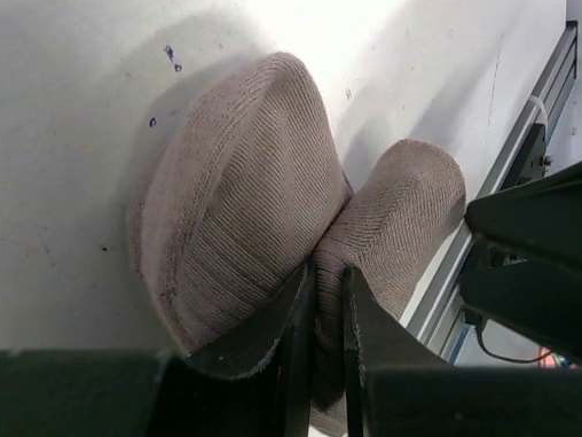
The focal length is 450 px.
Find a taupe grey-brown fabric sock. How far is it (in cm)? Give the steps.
Pixel: (246, 189)
Opposite edges: (149, 291), (322, 103)
Size in the image = √((322 - 149)² + (291 - 103)²) = 255 px
Physical size ≈ 7.0 cm
Distance = focal length × physical size / size in the image = 450 × 7.0 / 255 = 12.4 cm
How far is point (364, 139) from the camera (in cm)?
18.2
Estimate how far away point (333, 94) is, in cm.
16.0
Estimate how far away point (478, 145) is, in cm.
30.3
